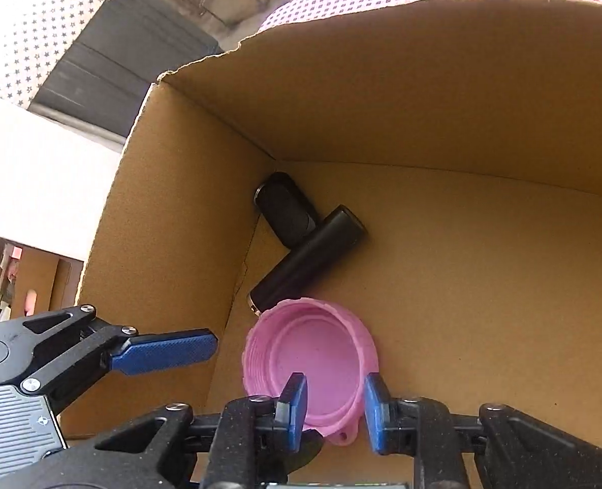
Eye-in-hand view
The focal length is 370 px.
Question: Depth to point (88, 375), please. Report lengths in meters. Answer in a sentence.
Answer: From the viewpoint of this photo, point (88, 375) is 0.134 meters away.

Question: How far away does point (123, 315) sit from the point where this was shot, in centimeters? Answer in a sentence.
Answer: Point (123, 315) appears at a camera distance of 18.8 centimeters.

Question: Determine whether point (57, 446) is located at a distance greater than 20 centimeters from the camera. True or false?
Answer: false

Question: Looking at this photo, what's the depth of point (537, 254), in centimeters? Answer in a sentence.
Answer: From the viewpoint of this photo, point (537, 254) is 14.9 centimeters away.

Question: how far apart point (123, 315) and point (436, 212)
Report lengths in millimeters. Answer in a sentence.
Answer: A string stretched from point (123, 315) to point (436, 212) would measure 174 millimeters.

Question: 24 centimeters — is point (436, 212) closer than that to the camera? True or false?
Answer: true

